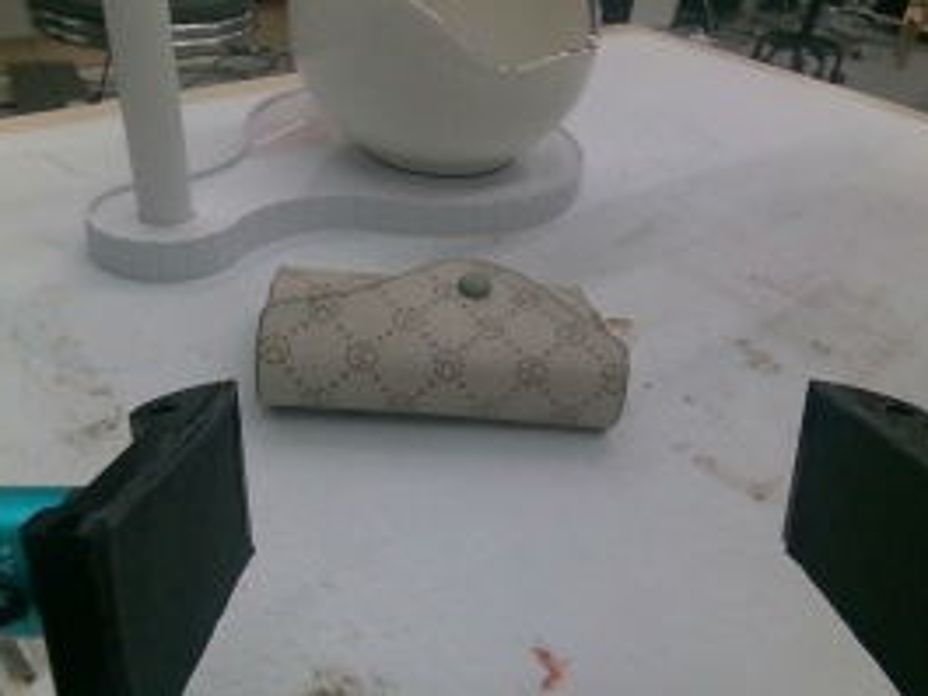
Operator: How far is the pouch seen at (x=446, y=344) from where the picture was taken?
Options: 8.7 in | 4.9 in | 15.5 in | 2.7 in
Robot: 8.7 in
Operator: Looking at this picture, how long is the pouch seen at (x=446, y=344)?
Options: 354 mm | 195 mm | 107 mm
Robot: 107 mm
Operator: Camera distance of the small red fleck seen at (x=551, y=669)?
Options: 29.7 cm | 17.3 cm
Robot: 17.3 cm
